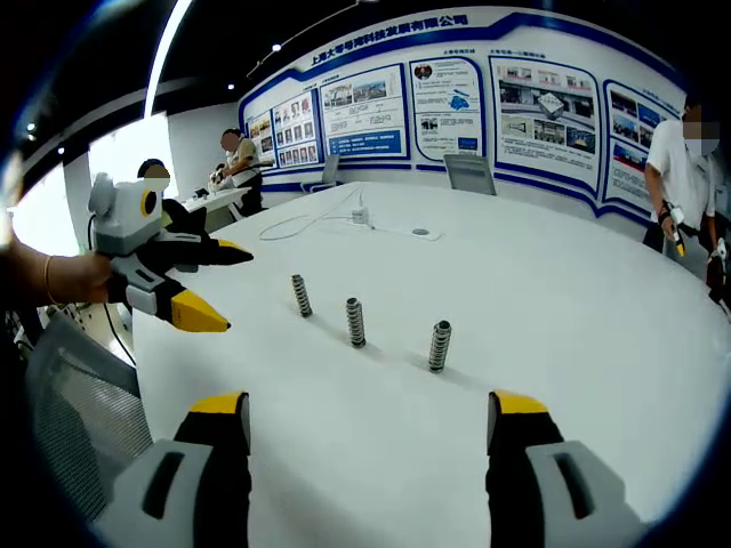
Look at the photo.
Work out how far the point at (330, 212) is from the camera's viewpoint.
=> 73.3 cm.
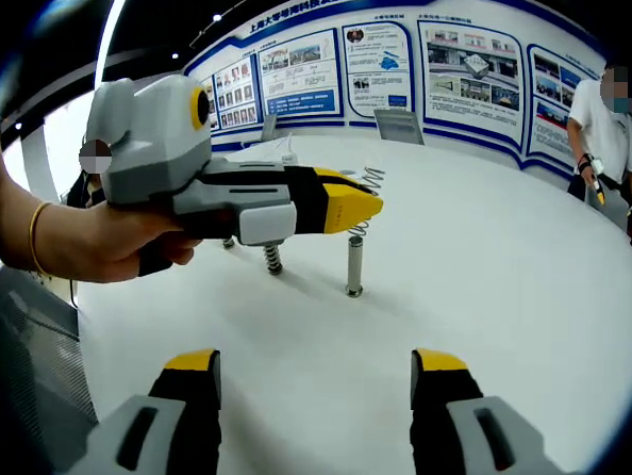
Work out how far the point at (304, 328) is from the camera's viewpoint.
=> 17.3 cm.
